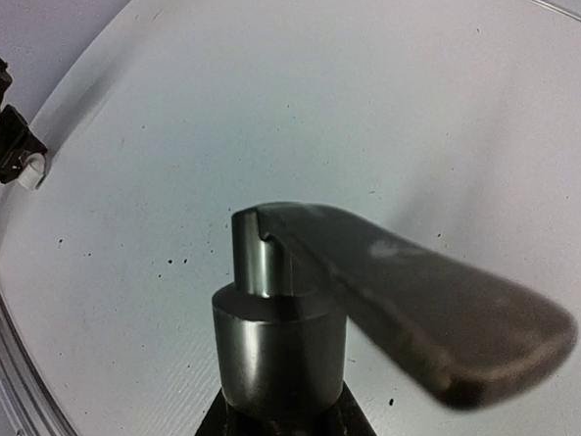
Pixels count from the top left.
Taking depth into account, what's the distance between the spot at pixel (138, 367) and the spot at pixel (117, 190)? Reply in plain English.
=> distance from the spot at pixel (138, 367) to the spot at pixel (117, 190) is roughly 197mm
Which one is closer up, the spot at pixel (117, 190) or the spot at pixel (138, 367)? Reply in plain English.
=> Looking at the spot at pixel (117, 190) and the spot at pixel (138, 367), what sits nearer the lens is the spot at pixel (138, 367).
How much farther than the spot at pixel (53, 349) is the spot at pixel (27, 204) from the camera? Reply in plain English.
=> With the spot at pixel (53, 349) set to zero depth, the spot at pixel (27, 204) sits at 104mm.
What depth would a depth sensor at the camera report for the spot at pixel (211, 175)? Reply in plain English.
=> From where the picture was taken, the spot at pixel (211, 175) is about 315mm away.
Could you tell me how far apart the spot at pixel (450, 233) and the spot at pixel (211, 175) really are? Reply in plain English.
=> The Euclidean distance from the spot at pixel (450, 233) to the spot at pixel (211, 175) measures 218mm.
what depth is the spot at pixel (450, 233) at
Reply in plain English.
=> The estimated depth of the spot at pixel (450, 233) from the camera is 235mm.
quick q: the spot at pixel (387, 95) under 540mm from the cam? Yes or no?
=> Yes
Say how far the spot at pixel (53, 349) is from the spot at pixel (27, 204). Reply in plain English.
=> In the real scene, the spot at pixel (53, 349) and the spot at pixel (27, 204) are separated by 241mm, point to point.
